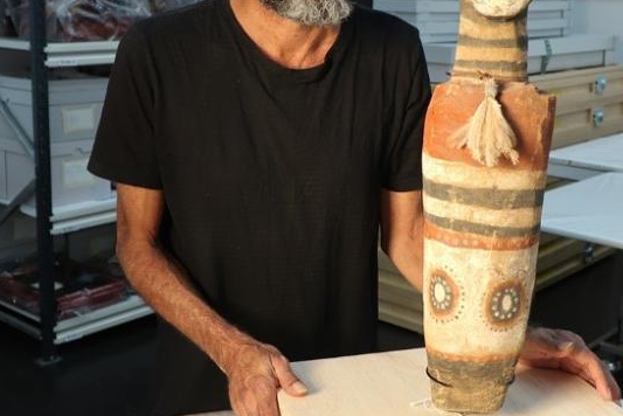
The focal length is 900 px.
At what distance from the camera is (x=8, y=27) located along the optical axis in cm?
283

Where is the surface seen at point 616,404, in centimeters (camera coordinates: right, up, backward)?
(36, -23, -107)

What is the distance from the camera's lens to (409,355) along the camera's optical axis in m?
1.18

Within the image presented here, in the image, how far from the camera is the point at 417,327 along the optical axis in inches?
121

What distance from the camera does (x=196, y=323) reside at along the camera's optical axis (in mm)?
1210

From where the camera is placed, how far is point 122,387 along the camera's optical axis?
270 cm

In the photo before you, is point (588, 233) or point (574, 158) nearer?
point (588, 233)

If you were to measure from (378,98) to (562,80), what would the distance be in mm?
2072

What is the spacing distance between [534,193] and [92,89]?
214 centimetres

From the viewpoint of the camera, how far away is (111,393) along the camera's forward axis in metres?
2.66

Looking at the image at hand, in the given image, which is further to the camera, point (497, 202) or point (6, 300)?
point (6, 300)

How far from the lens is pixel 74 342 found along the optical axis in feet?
9.77

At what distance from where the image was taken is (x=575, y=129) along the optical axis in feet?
11.1

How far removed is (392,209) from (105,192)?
1688mm

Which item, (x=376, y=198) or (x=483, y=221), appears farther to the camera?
(x=376, y=198)

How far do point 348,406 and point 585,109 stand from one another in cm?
264

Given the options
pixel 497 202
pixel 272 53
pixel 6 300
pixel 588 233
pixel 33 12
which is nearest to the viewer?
pixel 497 202

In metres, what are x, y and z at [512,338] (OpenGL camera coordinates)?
(0.21, -0.13, -0.94)

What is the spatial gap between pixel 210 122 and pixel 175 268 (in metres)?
0.23

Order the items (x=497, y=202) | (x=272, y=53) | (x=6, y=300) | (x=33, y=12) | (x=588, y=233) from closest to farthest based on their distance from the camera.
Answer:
(x=497, y=202) < (x=272, y=53) < (x=588, y=233) < (x=33, y=12) < (x=6, y=300)

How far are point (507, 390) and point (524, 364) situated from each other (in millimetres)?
85

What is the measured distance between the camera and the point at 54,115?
8.95 ft

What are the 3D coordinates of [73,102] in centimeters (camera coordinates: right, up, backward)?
(-73, 32, -277)
